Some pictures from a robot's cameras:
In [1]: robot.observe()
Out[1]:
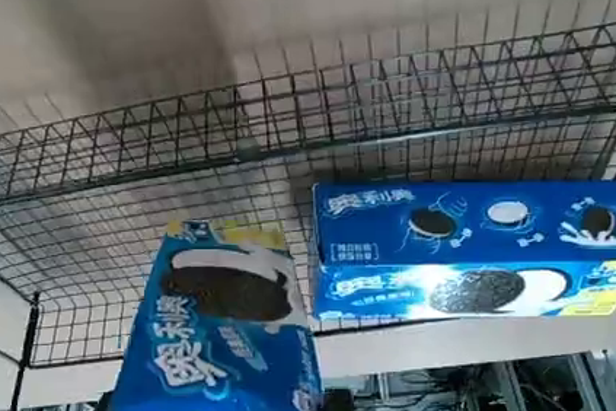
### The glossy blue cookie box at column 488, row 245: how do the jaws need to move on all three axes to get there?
Estimate: 122 millimetres to the right, 22 millimetres up and 132 millimetres forward.

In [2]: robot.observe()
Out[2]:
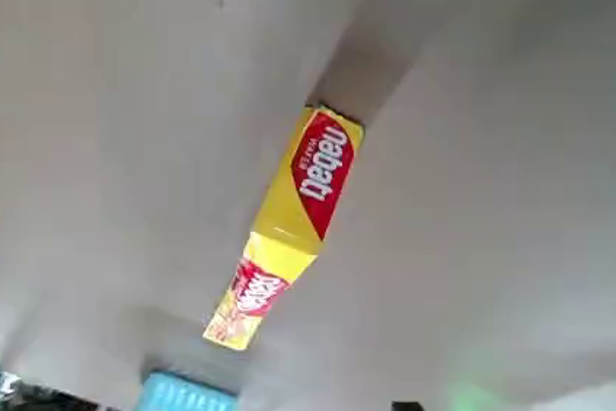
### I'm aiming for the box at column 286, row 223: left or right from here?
Should be right.

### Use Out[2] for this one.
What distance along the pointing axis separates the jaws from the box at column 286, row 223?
About 133 millimetres.

